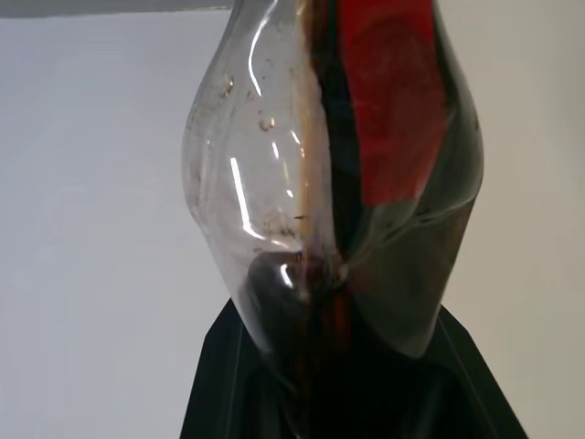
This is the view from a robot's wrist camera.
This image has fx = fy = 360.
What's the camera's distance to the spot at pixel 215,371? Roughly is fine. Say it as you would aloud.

six centimetres

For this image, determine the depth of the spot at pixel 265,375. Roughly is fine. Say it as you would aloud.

six centimetres

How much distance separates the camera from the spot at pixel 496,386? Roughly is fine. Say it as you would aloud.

six centimetres

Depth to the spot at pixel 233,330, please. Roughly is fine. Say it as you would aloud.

seven centimetres

